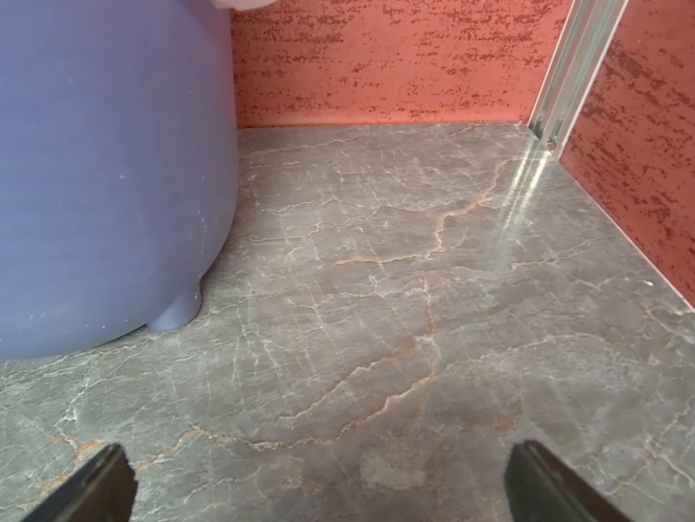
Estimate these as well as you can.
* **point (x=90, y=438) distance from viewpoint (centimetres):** 19.2
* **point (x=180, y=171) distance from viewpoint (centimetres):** 18.1
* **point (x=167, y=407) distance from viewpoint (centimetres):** 20.6
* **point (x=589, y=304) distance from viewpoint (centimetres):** 27.6
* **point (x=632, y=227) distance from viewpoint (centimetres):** 39.6
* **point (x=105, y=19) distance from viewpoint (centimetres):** 12.0
